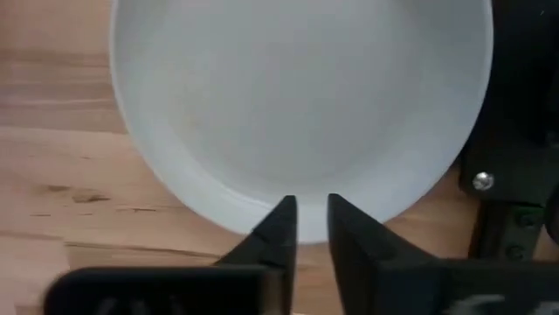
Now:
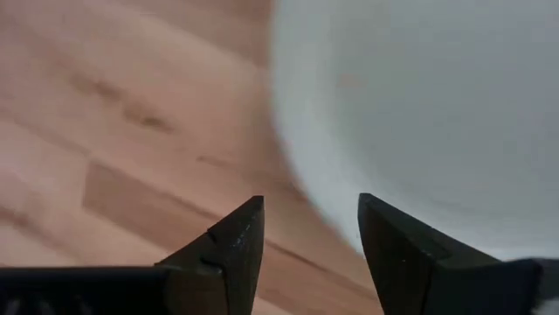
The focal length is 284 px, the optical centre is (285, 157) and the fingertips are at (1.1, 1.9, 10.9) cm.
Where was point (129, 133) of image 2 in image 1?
[82, 212]
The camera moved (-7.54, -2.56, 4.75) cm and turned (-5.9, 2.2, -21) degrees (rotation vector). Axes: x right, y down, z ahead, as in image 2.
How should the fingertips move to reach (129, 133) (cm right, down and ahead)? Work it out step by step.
Same point in image 1: (82, 212)
Lens distortion: small
Without the rotation = (82, 212) rotated by (5.9, -2.2, 21) degrees = (64, 104)
Parallax in x = 64 − 129 = -65 px
Pixels from centre = 64 − 285 = -221 px
Depth = (focal length × move right − pixels from centre × move ahead) / parallax = (284 × (-7.54) − (-221) × 4.75) / (-65) = (-2141.36 − (-1049.75)) / (-65) = -1091.61 / (-65) = 16.8 cm
Right of the camera = (x − centre x) × depth / focal length = (129 − 285) × 16.8 / 284 = -9.2 cm
Down from the camera = (y − centre y) × depth / focal length = (133 − 157) × 16.8 / 284 = -1.4 cm
From the fingertips = (right, down, depth) − fingertips = (-9.2, -1.4, 16.8) − (1.1, 1.9, 10.9) = (-10.3, -3.3, 5.9) cm
Between the fingers? no
